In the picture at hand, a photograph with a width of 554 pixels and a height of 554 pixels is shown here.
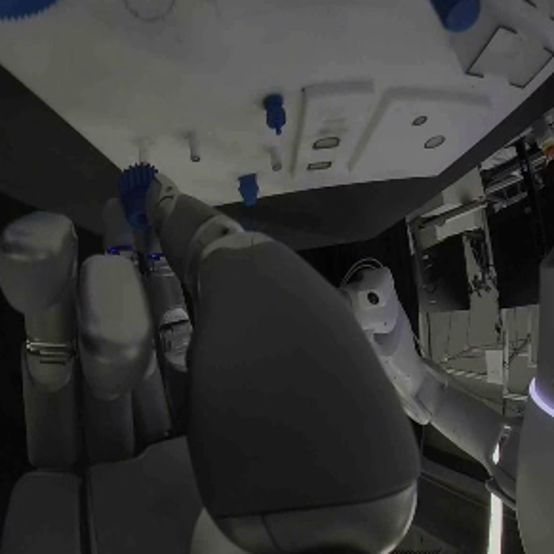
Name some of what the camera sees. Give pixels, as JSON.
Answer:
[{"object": "small blue toothed gear", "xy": [138, 181]}]

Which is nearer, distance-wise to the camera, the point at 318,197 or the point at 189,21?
the point at 189,21

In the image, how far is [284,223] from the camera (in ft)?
1.55

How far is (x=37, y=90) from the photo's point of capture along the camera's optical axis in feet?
0.29

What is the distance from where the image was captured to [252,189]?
26.5 cm

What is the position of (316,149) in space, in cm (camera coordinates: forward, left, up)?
(22.7, -3.9, 9.3)

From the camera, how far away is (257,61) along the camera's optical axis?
0.438ft

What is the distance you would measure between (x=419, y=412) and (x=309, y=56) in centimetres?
62.5

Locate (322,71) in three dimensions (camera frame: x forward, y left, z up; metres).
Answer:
(0.149, -0.035, 0.106)

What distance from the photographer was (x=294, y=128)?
205 millimetres

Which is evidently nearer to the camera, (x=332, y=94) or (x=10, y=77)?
(x=10, y=77)

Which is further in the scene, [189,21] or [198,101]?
[198,101]

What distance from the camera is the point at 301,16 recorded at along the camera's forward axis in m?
0.11

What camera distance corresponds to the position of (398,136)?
223 mm

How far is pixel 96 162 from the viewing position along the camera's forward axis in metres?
0.18

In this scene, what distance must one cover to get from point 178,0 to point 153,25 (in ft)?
0.06

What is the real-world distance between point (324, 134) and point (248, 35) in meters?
0.11

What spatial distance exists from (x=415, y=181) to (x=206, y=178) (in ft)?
1.00
